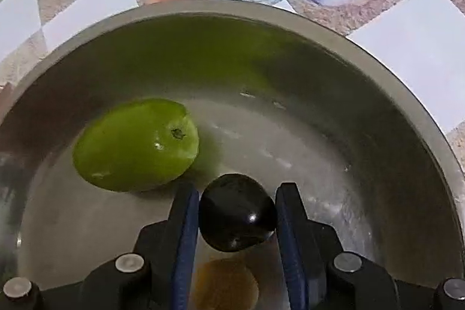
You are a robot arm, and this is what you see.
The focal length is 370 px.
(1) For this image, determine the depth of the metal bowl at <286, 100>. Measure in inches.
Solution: 5.9 in
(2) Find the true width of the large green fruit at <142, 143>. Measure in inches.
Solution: 1.4 in
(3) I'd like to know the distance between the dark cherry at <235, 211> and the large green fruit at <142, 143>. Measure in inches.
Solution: 1.8 in
